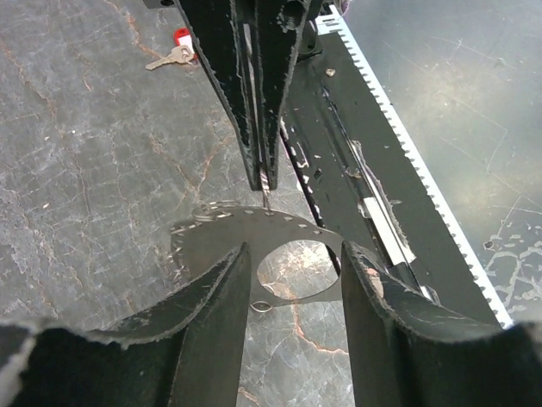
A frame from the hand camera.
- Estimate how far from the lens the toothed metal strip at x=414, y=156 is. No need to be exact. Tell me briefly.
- About 377 millimeters.
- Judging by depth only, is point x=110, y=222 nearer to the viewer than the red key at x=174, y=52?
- yes
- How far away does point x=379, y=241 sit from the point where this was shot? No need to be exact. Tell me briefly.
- About 338 millimeters from the camera.
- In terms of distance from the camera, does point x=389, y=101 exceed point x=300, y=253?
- yes
